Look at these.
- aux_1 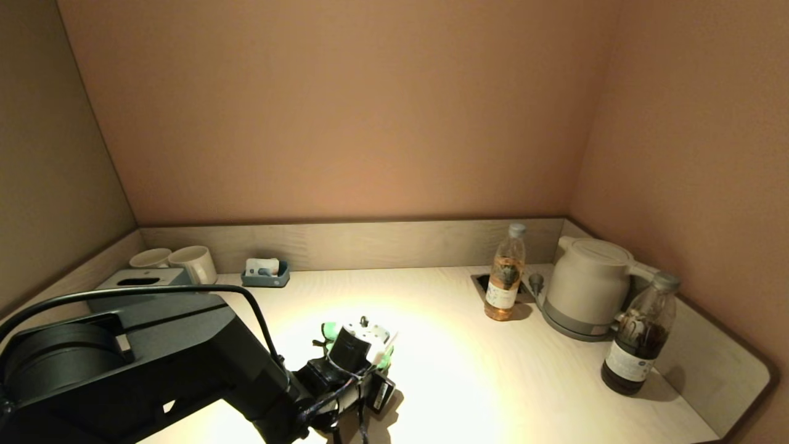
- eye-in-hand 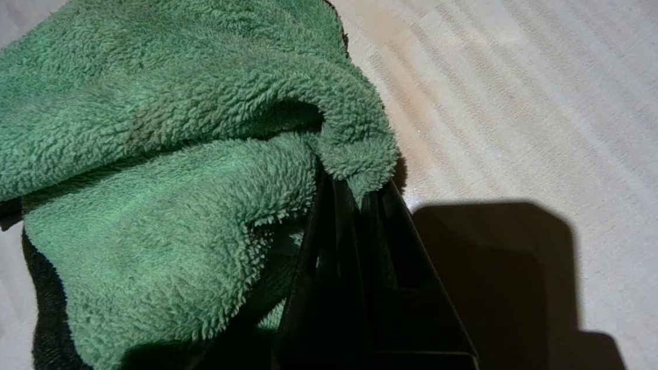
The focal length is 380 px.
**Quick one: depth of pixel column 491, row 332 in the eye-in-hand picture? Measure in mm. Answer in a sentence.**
The range from the camera to pixel column 491, row 332 in the eye-in-hand picture is 123 millimetres.

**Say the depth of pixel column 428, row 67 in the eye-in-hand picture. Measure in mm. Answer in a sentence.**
The depth of pixel column 428, row 67 in the eye-in-hand picture is 138 millimetres.

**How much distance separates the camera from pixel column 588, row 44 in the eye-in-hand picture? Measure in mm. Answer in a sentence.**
Pixel column 588, row 44 in the eye-in-hand picture is at a depth of 129 millimetres.

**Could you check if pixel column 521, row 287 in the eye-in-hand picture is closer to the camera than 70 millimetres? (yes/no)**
no

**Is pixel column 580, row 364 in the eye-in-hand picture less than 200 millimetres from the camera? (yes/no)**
yes

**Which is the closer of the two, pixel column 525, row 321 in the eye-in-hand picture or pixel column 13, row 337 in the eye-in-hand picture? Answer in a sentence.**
Comparing how far pixel column 525, row 321 in the eye-in-hand picture and pixel column 13, row 337 in the eye-in-hand picture are from the camera, the nearer is pixel column 525, row 321 in the eye-in-hand picture.

